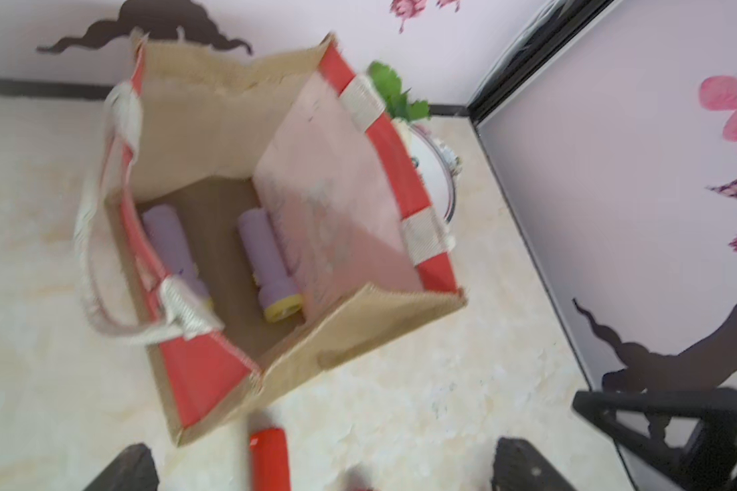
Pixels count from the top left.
jaws right of the bag near (277, 136)?
1: No
2: Yes
2
Does moving the gripper forward 70 centimeters result in the fingertips stopping short of the bag near (277, 136)?
1: No
2: Yes
1
